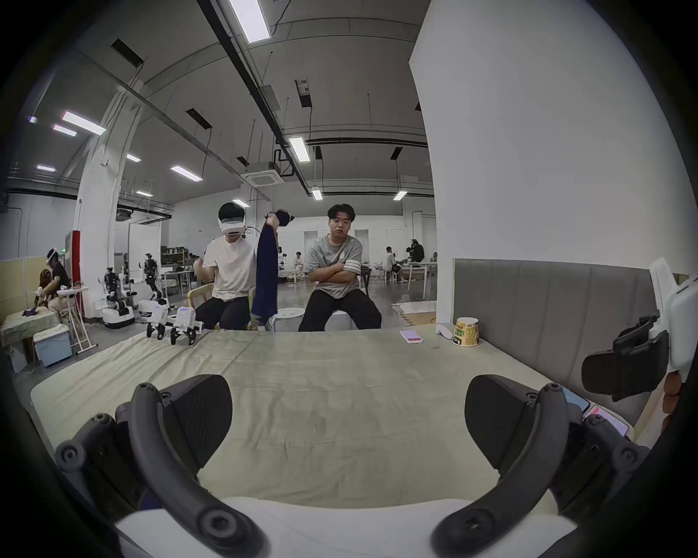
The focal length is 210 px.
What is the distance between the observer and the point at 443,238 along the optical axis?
145.4cm

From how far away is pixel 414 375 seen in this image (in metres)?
0.618

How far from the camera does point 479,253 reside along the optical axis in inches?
39.15

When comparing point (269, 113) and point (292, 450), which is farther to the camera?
point (269, 113)

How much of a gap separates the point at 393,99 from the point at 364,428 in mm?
6487

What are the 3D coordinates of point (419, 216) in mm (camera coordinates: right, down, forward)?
(2923, -2646, 8109)

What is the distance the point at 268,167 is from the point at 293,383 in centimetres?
577.8

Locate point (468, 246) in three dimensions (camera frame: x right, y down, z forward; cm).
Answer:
(71.7, -20.2, 111.3)

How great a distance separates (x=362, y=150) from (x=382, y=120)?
221.5 cm

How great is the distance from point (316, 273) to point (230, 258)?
64.7 centimetres

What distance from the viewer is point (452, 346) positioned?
31.76 inches

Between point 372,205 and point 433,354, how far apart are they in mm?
8357

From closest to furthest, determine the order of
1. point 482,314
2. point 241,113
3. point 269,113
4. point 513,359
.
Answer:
point 513,359 < point 482,314 < point 269,113 < point 241,113

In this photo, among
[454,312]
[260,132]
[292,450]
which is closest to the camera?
[292,450]

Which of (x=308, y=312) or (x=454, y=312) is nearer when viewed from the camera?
(x=454, y=312)

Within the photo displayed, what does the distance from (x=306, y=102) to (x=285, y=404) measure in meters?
6.398

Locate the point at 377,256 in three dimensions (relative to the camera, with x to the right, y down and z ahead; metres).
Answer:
(1.089, -0.926, 8.074)

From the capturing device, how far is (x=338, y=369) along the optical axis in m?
0.682

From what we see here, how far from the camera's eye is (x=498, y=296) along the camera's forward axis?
2.402 feet

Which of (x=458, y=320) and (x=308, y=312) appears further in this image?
(x=308, y=312)

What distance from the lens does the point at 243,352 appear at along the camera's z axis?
792 mm

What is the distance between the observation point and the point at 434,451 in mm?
303

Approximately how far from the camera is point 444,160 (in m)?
1.266
